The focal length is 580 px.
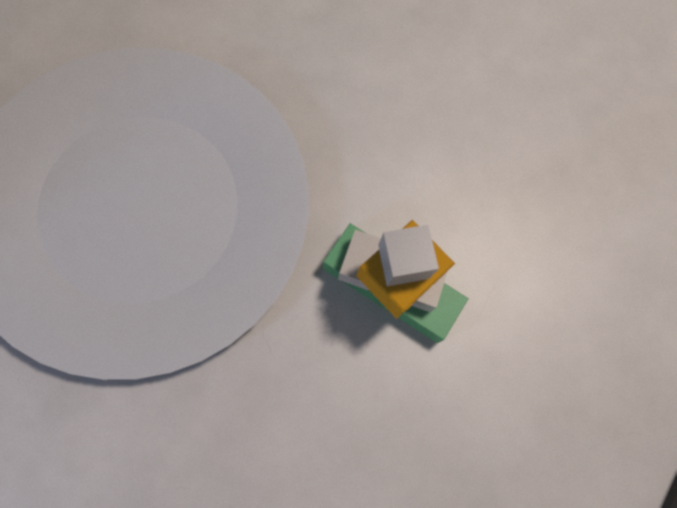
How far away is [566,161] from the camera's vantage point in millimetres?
492

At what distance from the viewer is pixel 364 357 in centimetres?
44.2

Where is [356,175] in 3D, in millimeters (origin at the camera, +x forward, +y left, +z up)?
(480, -15, 65)

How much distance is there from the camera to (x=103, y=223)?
455 millimetres

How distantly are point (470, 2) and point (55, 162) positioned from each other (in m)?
0.385

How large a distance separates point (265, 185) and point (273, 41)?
5.49 inches

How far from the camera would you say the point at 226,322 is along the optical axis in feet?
1.411

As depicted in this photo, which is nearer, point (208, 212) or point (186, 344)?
point (186, 344)

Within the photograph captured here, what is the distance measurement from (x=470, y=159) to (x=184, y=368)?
284mm

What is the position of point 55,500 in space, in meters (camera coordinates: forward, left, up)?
(0.407, 0.198, -0.172)

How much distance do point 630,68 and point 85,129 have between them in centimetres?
47.4

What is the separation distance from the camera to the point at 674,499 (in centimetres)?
41.6

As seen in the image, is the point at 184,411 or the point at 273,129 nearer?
the point at 184,411

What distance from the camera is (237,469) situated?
41.8 cm

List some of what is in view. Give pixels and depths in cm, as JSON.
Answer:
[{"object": "cube", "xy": [408, 255], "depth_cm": 35.5}]

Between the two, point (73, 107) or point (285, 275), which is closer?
point (285, 275)

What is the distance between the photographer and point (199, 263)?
45.0cm

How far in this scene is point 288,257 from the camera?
1.454 ft
